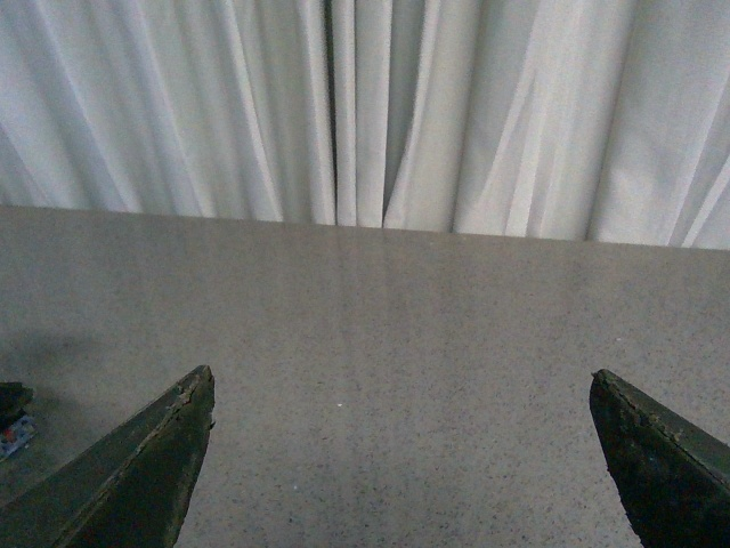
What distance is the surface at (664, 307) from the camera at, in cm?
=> 49.6 cm
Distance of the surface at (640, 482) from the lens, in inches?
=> 3.2 in
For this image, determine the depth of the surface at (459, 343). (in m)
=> 0.459 m
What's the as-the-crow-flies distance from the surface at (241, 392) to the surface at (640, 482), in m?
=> 0.372 m
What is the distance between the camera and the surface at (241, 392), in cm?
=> 41.0 cm
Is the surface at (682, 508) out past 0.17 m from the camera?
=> no
